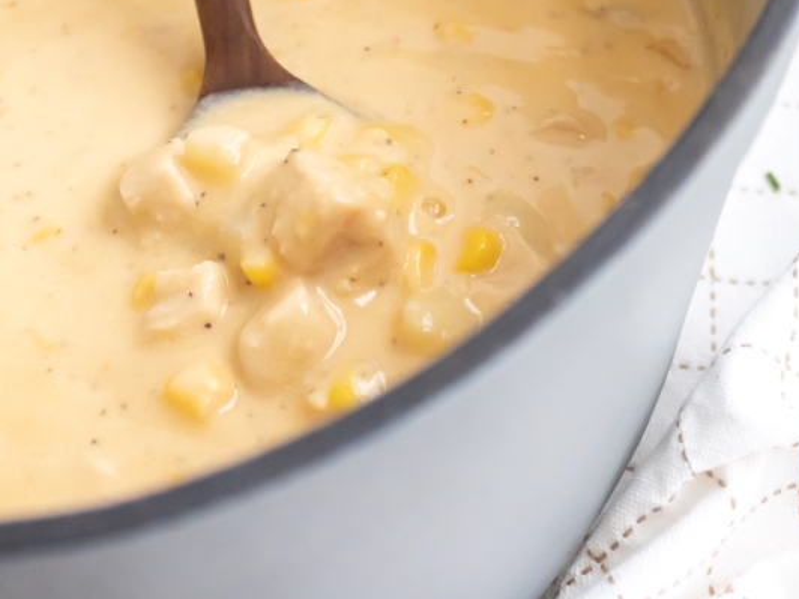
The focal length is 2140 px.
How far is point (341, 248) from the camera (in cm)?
42.7
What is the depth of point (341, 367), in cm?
41.9
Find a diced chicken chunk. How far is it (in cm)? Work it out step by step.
Pixel: (320, 210)
Edges: (281, 167), (350, 245)
Size in the image = sqrt((350 - 281)**2 + (245 - 167)**2) = 104 px
Real size ~ 2.1 cm
Depth = focal length * real size / size in the image = 2140 * 2.1 / 104 = 43.2 cm
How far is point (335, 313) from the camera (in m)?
0.43
